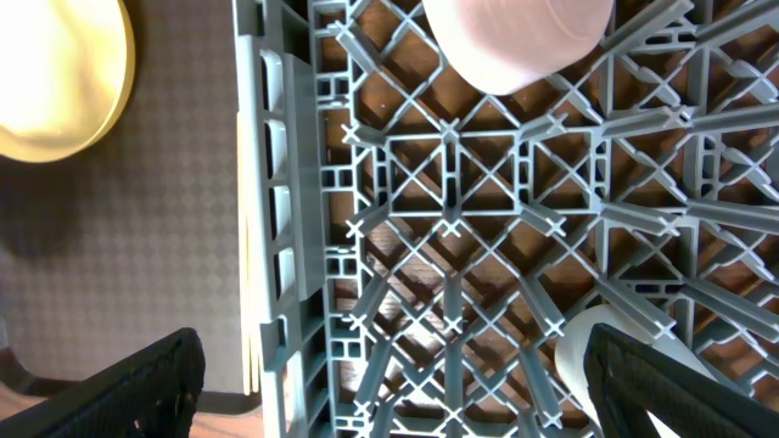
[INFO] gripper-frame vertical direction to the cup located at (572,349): down
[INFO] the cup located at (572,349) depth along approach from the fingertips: 13.0 cm
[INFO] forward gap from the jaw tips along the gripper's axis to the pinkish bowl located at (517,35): 12.8 cm
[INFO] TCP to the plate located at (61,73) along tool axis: 27.5 cm
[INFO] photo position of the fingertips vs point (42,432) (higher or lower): higher
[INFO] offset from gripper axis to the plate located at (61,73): left: 27.5 cm and up: 4.5 cm
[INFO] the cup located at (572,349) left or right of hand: right
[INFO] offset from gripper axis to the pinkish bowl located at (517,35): right: 6.0 cm and up: 7.2 cm
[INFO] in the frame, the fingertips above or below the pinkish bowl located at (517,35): below
